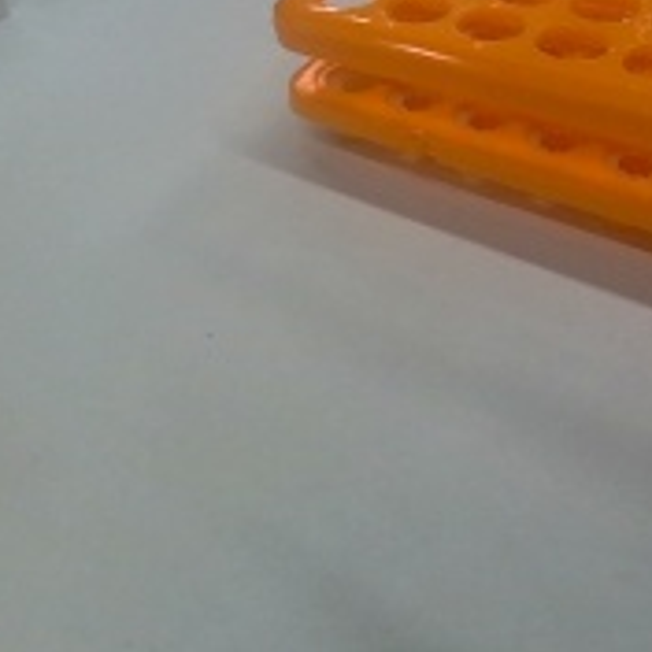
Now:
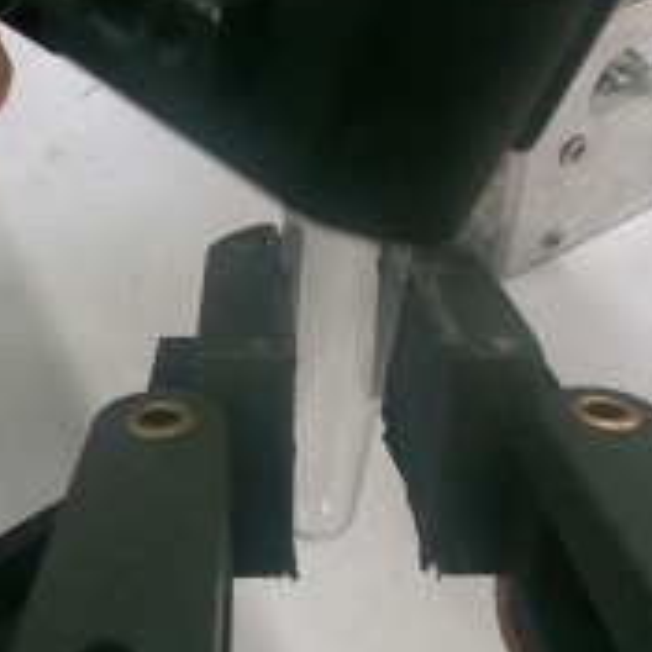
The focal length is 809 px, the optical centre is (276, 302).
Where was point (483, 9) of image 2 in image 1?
out of view
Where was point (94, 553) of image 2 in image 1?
on the gripper
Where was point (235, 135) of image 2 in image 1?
moved
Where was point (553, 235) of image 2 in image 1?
out of view
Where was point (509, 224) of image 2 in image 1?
out of view
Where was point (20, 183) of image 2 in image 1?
out of view
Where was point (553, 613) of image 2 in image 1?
on the gripper
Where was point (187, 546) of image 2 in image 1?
on the gripper
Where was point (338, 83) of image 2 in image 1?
out of view
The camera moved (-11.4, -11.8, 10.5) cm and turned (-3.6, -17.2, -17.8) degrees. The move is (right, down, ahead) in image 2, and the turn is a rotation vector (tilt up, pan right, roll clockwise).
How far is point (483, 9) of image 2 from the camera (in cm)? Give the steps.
Match in image 1: out of view, so can't triangulate
Depth by eye ≈ 5.6 cm
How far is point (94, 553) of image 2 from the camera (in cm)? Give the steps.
Match in image 1: it moves with the camera, so can't triangulate
Depth by eye ≈ 5.7 cm
